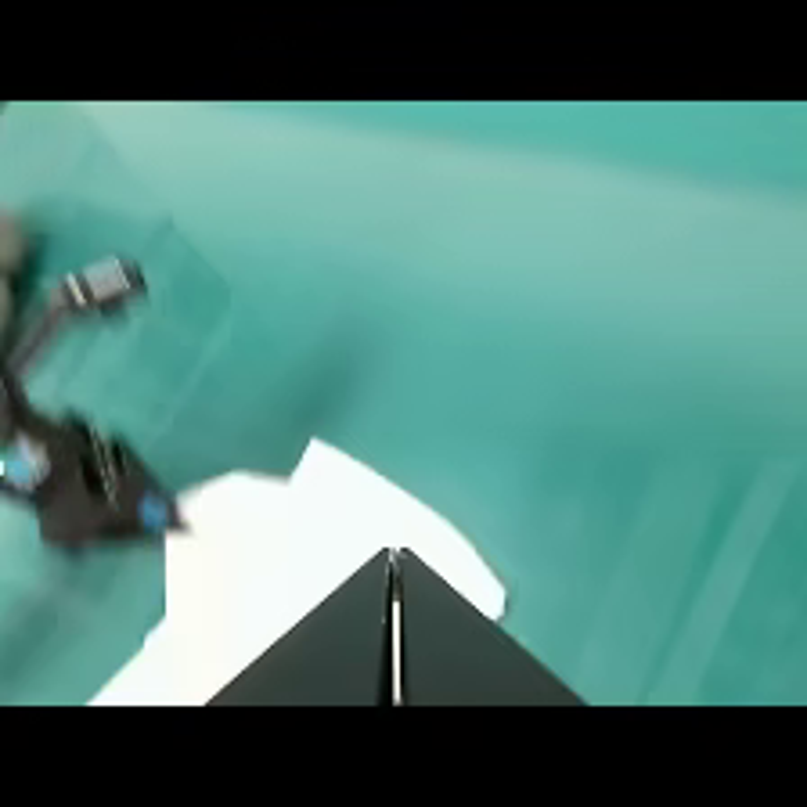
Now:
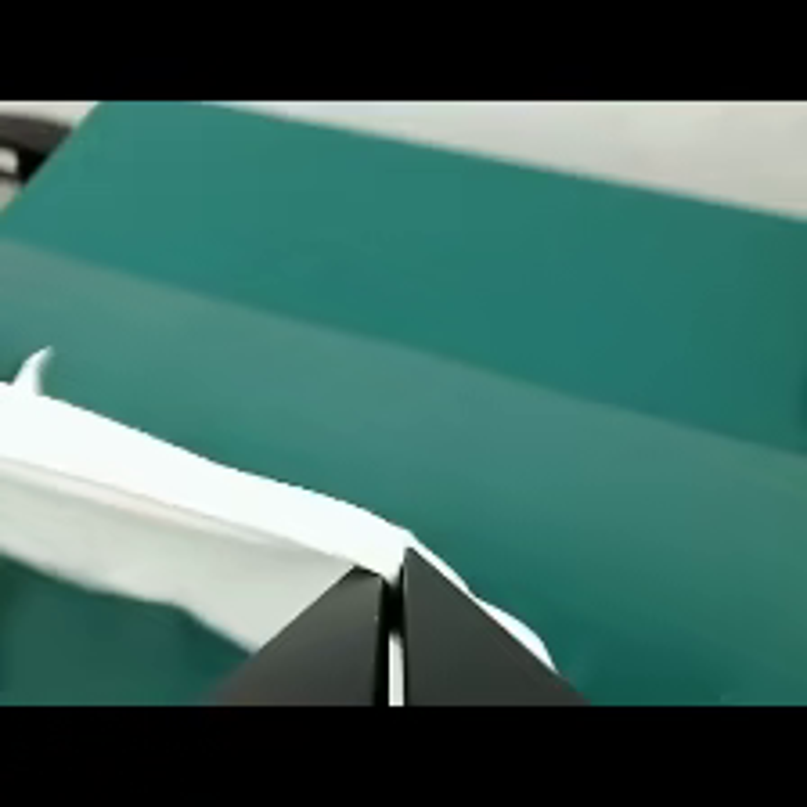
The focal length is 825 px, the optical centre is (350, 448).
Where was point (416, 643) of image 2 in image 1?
on the gripper
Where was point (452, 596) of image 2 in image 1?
on the gripper
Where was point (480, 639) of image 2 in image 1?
on the gripper
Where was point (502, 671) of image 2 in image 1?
on the gripper
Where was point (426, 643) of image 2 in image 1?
on the gripper
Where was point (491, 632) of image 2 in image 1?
on the gripper
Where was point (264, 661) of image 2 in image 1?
on the gripper
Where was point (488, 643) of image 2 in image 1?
on the gripper
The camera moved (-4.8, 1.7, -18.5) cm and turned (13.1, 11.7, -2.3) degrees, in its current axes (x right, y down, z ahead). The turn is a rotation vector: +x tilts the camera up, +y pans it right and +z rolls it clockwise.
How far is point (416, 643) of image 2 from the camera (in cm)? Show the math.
Same point in image 1: it moves with the camera, so can't triangulate
Estimated depth ≈ 12.4 cm
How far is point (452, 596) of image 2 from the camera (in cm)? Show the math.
Same point in image 1: it moves with the camera, so can't triangulate
Estimated depth ≈ 14.2 cm
